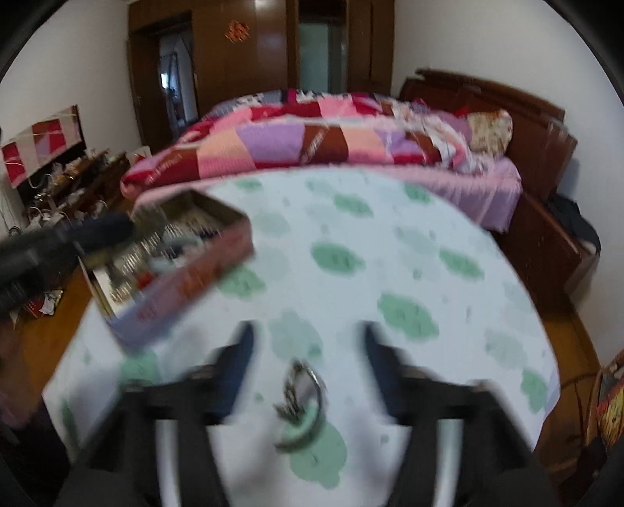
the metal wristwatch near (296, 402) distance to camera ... 164 mm
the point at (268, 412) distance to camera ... 160 mm
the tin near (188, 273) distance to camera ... 218 mm
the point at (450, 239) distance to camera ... 296 mm
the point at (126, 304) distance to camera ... 217 mm
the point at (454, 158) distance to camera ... 859 mm
